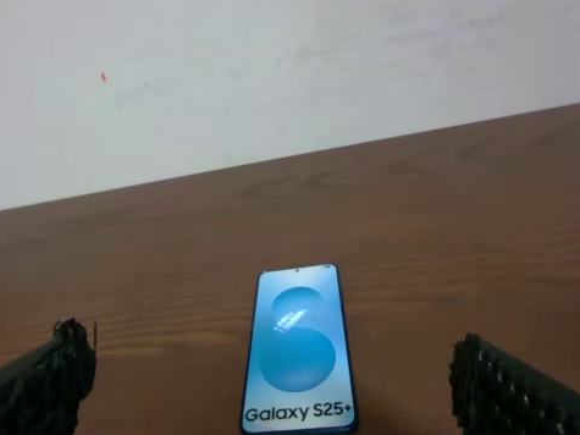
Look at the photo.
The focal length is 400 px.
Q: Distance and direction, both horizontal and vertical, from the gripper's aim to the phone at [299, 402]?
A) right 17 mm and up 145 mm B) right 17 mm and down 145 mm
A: B)
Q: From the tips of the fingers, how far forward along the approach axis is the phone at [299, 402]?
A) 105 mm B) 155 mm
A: A)
